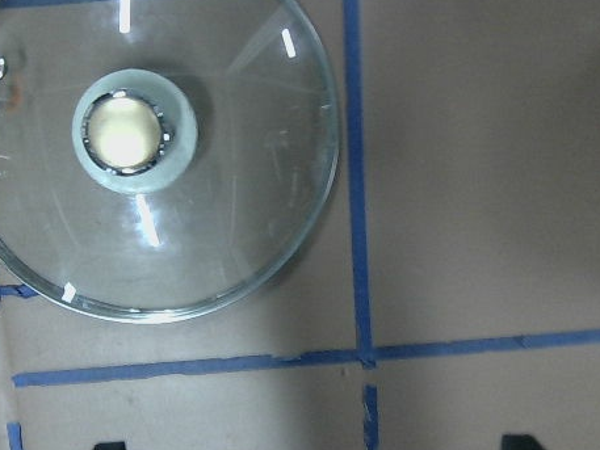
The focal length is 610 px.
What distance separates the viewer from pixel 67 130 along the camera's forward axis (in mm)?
367

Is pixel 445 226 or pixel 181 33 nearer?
pixel 181 33

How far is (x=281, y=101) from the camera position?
0.37 m

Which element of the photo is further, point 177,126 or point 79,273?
point 79,273

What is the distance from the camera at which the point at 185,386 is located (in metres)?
0.40

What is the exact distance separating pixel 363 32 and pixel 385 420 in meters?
0.25

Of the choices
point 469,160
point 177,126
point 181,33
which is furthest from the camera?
point 469,160

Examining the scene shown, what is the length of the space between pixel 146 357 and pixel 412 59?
0.25 metres

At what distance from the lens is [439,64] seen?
376 mm

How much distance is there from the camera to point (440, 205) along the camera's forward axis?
1.278 ft

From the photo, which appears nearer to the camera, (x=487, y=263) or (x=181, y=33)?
(x=181, y=33)

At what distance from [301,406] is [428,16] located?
26.0cm

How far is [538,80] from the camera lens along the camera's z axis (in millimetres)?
381

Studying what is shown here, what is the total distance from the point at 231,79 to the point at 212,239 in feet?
0.33

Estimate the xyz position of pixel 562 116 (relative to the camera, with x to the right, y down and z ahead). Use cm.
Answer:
(16.2, -6.7, 38.6)

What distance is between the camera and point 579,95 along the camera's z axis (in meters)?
0.38

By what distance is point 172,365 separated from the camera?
0.39 m

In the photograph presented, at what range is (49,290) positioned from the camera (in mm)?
379

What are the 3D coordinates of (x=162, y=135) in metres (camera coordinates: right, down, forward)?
(-0.072, -0.046, 0.313)

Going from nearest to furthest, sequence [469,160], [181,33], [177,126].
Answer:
[177,126], [181,33], [469,160]

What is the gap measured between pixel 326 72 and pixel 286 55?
0.085 ft

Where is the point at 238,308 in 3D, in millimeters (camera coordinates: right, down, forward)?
(-40, 55, 392)

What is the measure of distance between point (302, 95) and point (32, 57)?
0.541ft
